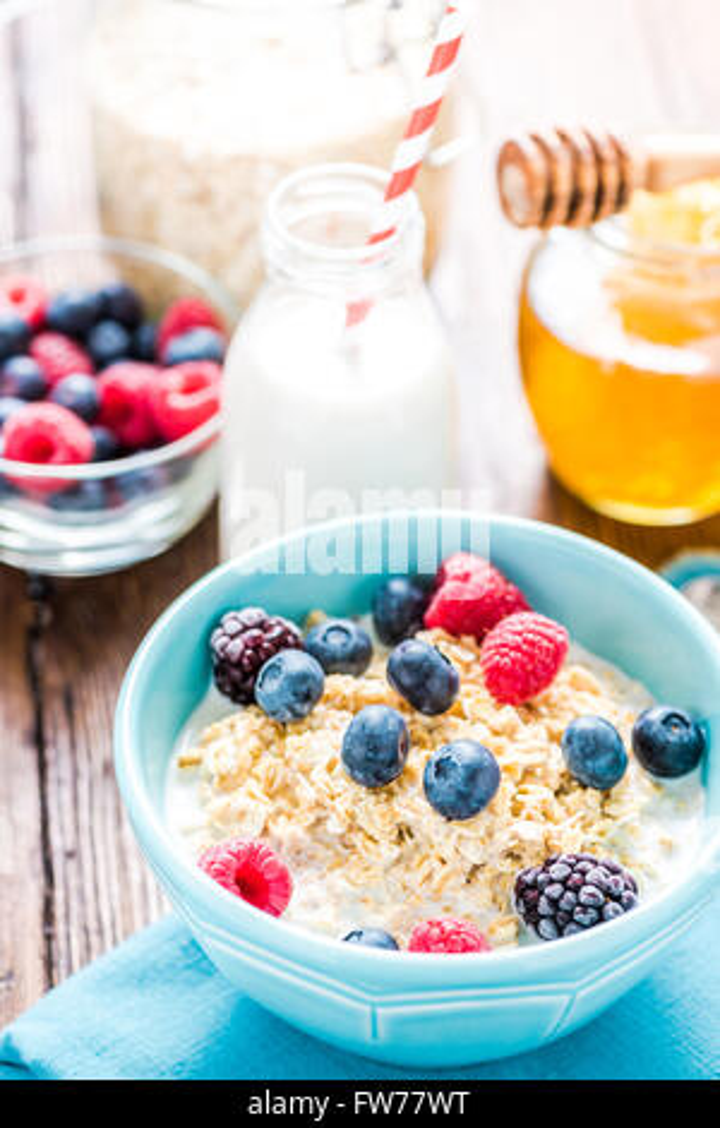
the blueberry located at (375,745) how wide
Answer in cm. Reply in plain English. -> A grasp on the blueberry located at (375,745) requires a jaw opening of about 1.3 cm.
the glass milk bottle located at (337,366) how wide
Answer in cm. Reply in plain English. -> A grasp on the glass milk bottle located at (337,366) requires a jaw opening of about 5.6 cm.
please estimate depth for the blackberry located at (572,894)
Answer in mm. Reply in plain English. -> Seen from the camera, the blackberry located at (572,894) lies at a depth of 460 mm.
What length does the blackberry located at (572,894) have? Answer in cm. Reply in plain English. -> The true length of the blackberry located at (572,894), not its pixel size, is 2.4 cm.
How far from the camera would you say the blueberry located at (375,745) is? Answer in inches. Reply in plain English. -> The camera is separated from the blueberry located at (375,745) by 18.8 in.
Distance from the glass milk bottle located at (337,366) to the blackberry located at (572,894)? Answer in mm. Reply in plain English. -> The blackberry located at (572,894) and the glass milk bottle located at (337,366) sit about 166 mm from each other.
